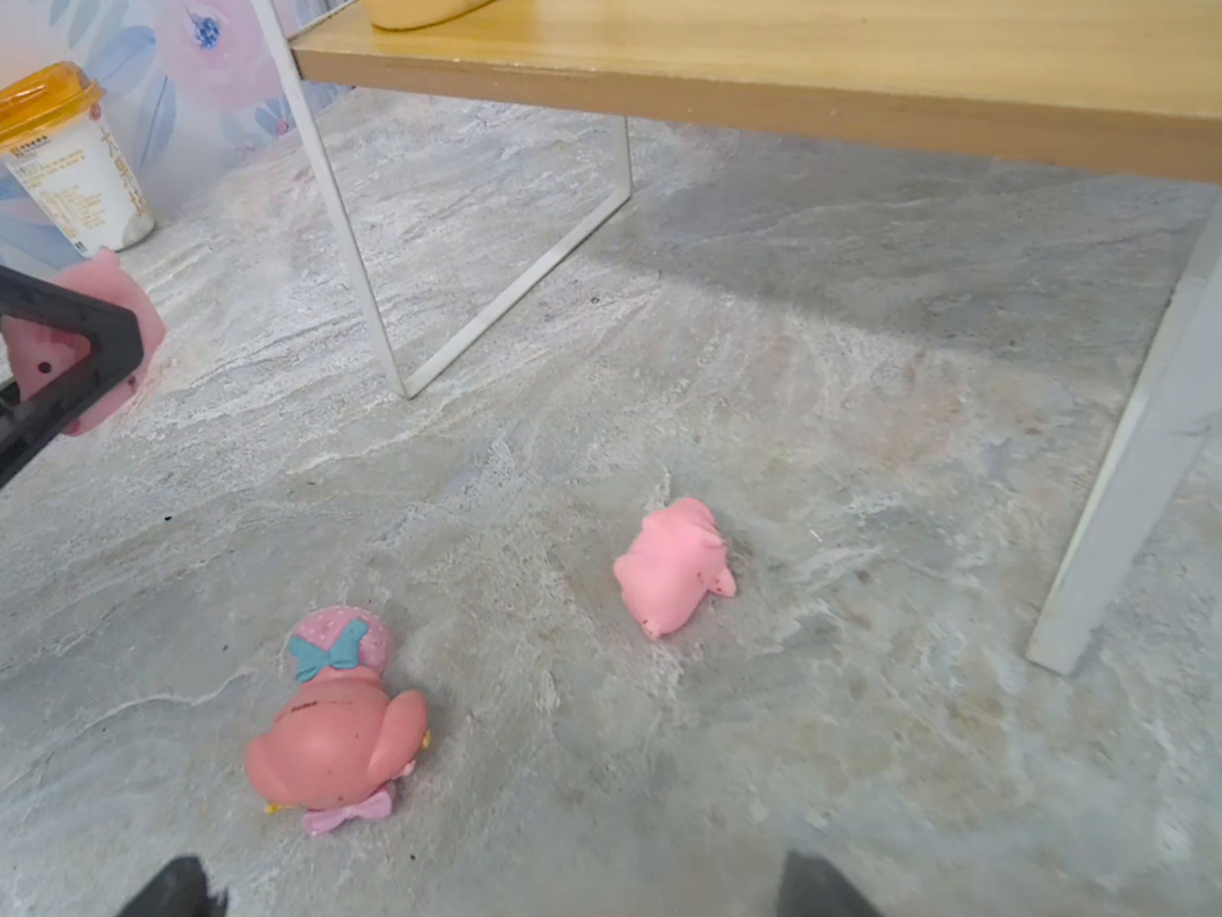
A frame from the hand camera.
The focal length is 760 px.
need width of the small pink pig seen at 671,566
38 millimeters
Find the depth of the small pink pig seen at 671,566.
257 millimeters
